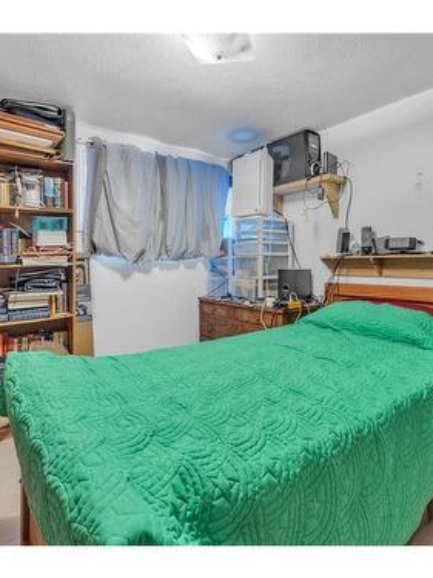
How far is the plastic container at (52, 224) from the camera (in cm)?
247.9
